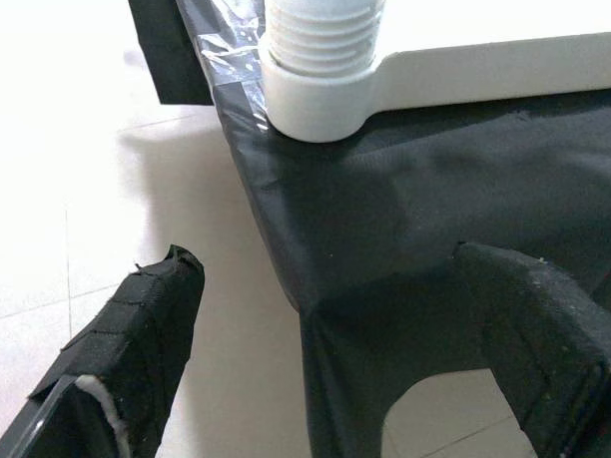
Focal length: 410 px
How far is the spot at pixel [339, 166] from where the picture was taken (inches)? Number only.
Answer: 8.7
Please report the distance between the lens and the spot at pixel [534, 443]. Answer in inches. Number only.
Answer: 2.9
Which is the more faraway one, the spot at pixel [126, 379] or the spot at pixel [372, 123]?
Answer: spot at pixel [372, 123]
Say whether the spot at pixel [136, 442] sits closer to the lens than the spot at pixel [390, 109] does. True or false?
Answer: True
From this vantage point, how far off is the spot at pixel [3, 371] (inches)? Number only.
Answer: 32.1
In the actual world, the spot at pixel [534, 443] is how far from the spot at pixel [339, 166] (inches)? Number only.
Answer: 6.5
